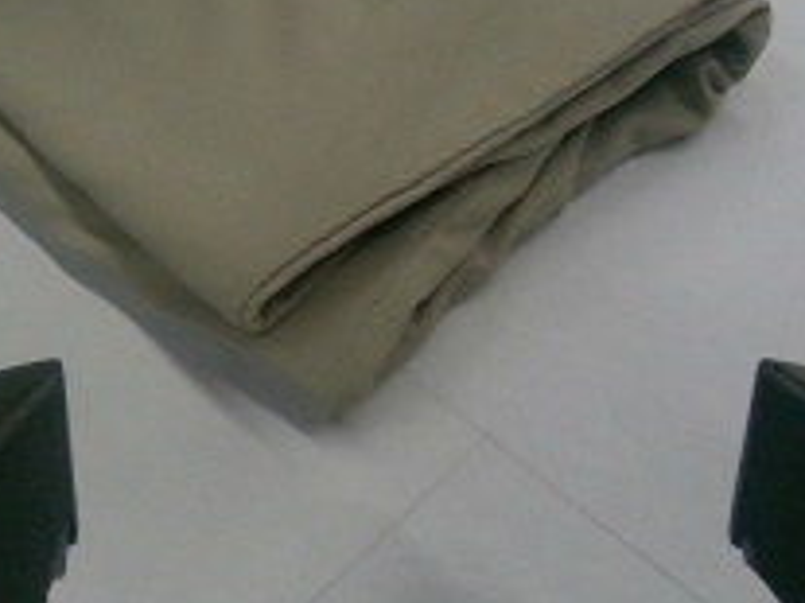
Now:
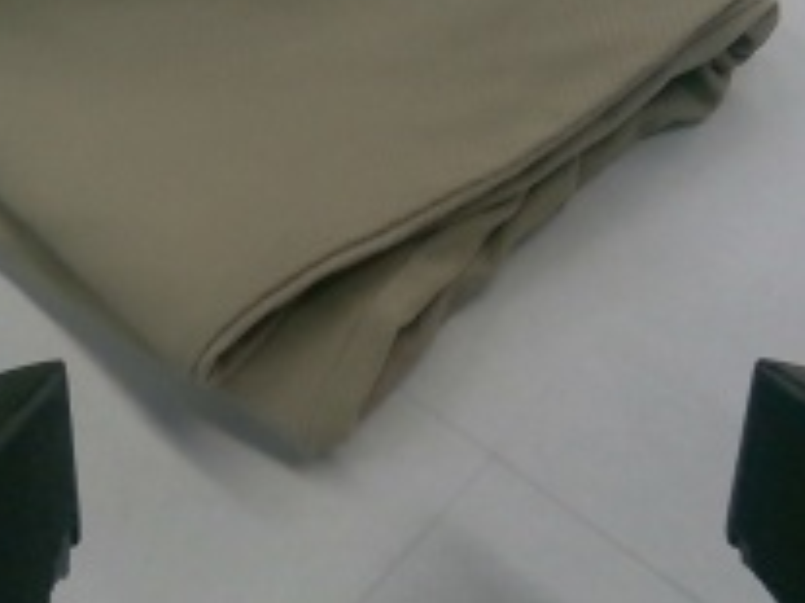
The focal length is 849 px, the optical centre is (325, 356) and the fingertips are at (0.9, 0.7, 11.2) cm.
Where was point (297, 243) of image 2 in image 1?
[338, 199]
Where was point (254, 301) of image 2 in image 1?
[303, 249]
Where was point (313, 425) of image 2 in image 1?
[334, 384]
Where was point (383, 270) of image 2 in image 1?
[407, 240]
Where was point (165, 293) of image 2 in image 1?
[213, 245]
